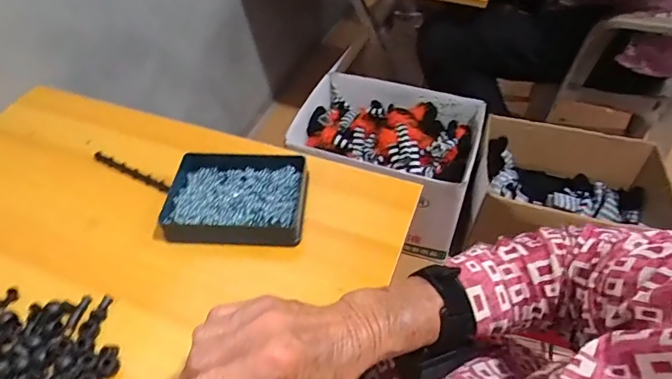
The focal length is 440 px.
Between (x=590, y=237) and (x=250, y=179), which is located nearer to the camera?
(x=590, y=237)

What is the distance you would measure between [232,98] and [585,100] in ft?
2.822

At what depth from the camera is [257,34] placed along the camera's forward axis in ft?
5.282

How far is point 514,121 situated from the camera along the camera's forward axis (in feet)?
3.268

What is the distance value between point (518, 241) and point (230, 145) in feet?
1.235

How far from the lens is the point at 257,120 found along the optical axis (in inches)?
54.08

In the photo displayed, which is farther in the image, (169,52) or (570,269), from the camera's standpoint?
(169,52)

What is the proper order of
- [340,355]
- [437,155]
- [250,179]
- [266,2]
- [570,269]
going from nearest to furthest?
[340,355] < [570,269] < [250,179] < [437,155] < [266,2]

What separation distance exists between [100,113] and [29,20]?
0.640ft

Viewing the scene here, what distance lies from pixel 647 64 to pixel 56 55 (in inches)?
42.15

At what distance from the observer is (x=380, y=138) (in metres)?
0.941

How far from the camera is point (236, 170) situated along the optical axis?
0.523 m

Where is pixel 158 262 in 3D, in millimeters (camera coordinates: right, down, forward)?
(-184, 76, 452)

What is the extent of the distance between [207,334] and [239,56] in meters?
0.986

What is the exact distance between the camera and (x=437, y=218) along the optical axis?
91.7 cm

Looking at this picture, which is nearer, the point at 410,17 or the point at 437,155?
the point at 437,155

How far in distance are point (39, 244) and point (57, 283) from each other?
6.3 centimetres

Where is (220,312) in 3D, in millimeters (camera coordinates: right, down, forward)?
(-82, 88, 311)

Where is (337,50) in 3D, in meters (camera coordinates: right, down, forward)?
(0.006, -0.520, 1.635)

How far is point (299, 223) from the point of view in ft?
1.537

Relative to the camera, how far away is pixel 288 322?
28.1 centimetres

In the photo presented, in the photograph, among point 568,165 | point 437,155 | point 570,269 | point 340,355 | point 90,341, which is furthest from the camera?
point 568,165

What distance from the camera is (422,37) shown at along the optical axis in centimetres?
101.7
